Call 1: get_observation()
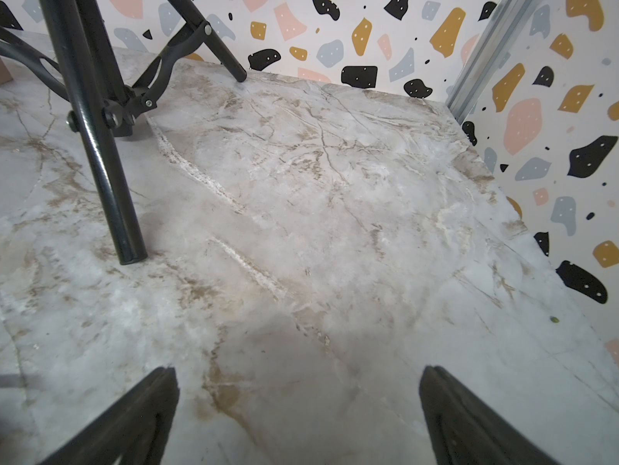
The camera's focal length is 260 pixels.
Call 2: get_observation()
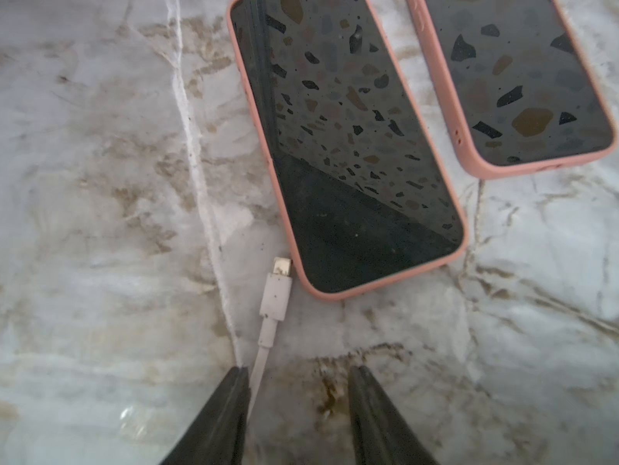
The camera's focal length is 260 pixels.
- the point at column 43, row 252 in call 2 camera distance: 4.2 inches
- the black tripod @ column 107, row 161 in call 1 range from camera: 6.0 inches
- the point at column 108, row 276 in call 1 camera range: 6.4 inches
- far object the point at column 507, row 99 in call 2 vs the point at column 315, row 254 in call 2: The point at column 507, row 99 in call 2
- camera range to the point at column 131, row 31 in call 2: 5.4 inches
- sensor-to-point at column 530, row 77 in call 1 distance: 13.7 inches
